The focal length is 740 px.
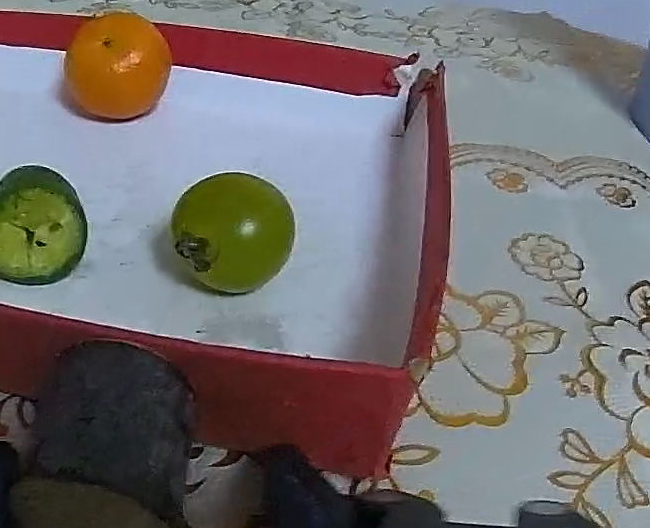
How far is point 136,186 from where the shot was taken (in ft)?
0.847

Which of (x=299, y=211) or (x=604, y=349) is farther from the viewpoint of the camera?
(x=299, y=211)

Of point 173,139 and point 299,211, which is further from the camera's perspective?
point 173,139

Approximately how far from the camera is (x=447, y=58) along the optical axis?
0.427 meters

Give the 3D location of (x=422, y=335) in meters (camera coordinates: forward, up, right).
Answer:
(0.167, -0.016, 0.022)

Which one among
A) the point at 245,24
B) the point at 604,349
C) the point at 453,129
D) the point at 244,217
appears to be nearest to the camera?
the point at 244,217

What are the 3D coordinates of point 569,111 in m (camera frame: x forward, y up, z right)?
(0.391, 0.082, 0.137)

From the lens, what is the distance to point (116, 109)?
28.5cm

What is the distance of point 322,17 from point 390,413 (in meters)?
0.350

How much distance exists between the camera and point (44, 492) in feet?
0.414

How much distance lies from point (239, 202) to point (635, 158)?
0.247 meters

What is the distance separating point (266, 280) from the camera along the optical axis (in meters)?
0.212

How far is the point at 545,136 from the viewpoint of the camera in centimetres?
35.8

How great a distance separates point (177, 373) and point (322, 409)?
3.2cm

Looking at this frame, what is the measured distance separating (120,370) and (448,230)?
9.9cm

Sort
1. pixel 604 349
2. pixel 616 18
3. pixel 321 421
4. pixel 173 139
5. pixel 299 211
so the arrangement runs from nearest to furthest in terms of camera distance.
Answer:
pixel 321 421 < pixel 604 349 < pixel 299 211 < pixel 173 139 < pixel 616 18

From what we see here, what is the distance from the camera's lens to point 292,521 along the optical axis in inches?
4.33

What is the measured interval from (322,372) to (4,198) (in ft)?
0.356

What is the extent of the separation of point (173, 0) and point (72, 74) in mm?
188

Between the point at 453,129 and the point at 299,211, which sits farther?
the point at 453,129

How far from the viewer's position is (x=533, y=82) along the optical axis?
0.416m

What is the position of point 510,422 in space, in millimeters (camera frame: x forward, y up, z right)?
(199, -42, 52)

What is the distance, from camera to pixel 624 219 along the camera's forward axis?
0.305 metres
